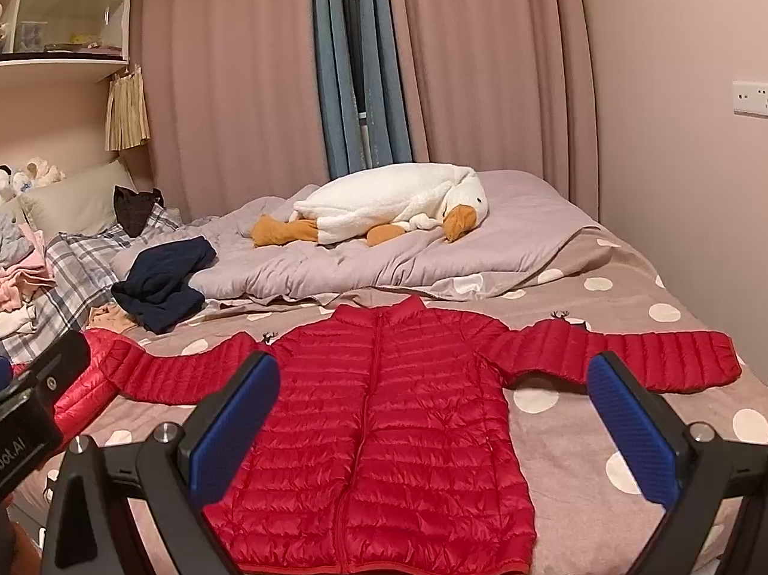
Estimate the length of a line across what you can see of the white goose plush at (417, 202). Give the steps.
Actual size ≈ 57.4 cm
Edges: (294, 208), (487, 199)
Size in pixels = √((487 − 294)² + (208 − 199)²) = 193 px
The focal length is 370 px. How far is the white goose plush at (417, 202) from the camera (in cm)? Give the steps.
Depth = focal length × actual size / size in pixels = 370 × 57.4 / 193 = 110.0 cm
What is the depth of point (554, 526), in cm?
29.5
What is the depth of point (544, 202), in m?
1.208
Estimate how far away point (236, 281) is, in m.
0.883
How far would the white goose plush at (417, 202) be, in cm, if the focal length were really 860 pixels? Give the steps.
Depth = focal length × actual size / size in pixels = 860 × 57.4 / 193 = 255.8 cm
